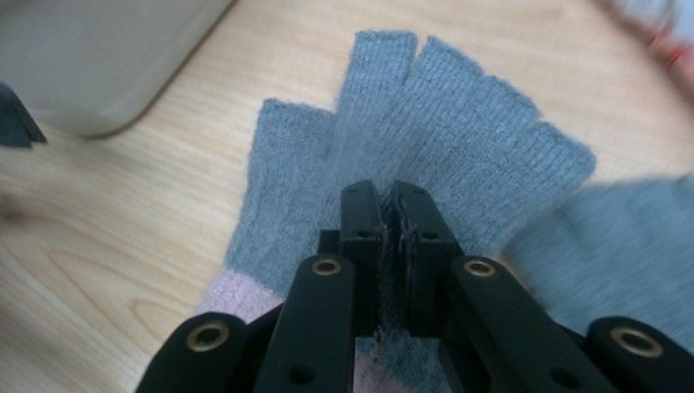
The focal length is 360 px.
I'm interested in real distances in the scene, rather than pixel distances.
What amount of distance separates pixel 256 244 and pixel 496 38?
0.527ft

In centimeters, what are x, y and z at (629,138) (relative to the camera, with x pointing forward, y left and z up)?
(15.3, -12.3, 2.5)

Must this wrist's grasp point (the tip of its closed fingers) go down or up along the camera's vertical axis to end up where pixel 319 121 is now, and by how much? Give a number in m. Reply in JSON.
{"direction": "up", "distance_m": 0.039}

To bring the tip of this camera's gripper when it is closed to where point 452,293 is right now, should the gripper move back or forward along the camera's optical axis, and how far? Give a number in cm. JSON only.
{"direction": "back", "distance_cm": 4.4}

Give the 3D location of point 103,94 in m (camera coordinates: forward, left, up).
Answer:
(0.159, 0.110, 0.046)

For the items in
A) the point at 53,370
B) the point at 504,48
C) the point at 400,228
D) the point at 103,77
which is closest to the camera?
the point at 400,228

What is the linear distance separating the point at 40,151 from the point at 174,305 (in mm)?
118

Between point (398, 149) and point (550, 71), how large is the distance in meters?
0.098

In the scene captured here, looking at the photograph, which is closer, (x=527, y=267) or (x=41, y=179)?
(x=527, y=267)

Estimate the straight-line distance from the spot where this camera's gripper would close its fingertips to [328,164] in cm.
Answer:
3.6

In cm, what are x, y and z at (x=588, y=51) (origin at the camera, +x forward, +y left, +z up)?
(17.6, -12.1, 7.2)

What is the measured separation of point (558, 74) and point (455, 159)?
9.0 centimetres

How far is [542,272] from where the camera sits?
0.111 meters

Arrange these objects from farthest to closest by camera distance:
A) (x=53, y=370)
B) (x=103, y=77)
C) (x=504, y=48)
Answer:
(x=504, y=48), (x=103, y=77), (x=53, y=370)

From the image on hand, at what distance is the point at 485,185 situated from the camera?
12.0 cm

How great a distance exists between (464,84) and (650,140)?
0.086 meters

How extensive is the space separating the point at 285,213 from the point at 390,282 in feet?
0.175

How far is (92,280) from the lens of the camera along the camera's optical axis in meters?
0.148

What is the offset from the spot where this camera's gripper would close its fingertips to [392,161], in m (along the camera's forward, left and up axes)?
(0.023, -0.009, 0.020)

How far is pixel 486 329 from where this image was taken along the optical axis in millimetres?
54

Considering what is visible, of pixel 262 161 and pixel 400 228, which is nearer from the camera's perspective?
pixel 400 228

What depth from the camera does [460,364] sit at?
0.213 ft

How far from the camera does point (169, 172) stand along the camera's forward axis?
0.551 feet

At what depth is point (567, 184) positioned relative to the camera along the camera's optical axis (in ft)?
0.372

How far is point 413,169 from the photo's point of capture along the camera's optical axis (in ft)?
0.434

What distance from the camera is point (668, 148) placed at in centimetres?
14.9

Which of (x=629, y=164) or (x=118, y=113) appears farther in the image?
(x=118, y=113)
